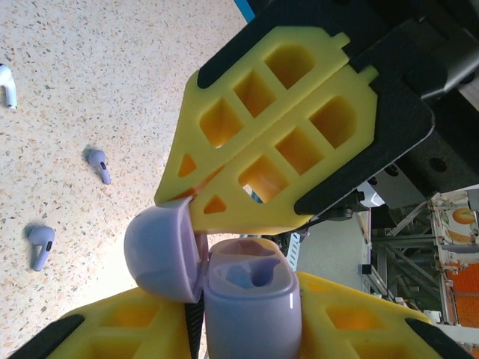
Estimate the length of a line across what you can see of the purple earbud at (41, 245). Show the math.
Real size ~ 3.2 cm
Edge pixels: (41, 226), (41, 268)
Apparent size = 268 - 226 = 42 px
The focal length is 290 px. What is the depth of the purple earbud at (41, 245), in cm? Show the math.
Distance from the camera = focal length * real size / apparent size = 290 * 3.2 / 42 = 22.1 cm
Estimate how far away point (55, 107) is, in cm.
25.1
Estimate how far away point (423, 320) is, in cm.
6.1
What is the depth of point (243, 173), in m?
0.077
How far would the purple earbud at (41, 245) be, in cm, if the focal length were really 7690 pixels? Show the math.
Distance from the camera = focal length * real size / apparent size = 7690 * 3.2 / 42 = 585.9 cm
